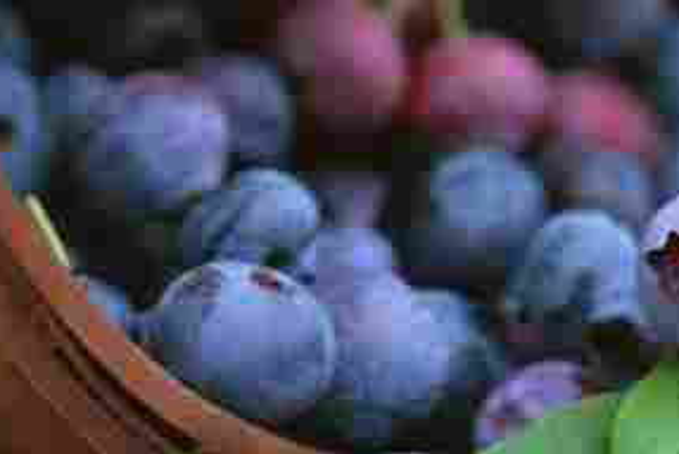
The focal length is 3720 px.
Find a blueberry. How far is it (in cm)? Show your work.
Location: (245, 341)
Opposite edges: (157, 303), (335, 379)
Size in the image = sqrt((335 - 157)^2 + (379 - 303)^2) = 194 px
Real size: about 1.5 cm
Distance = focal length * real size / size in the image = 3720 * 1.5 / 194 = 28.8 cm
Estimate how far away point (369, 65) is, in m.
0.358
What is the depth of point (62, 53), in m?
0.353
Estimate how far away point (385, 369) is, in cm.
30.7
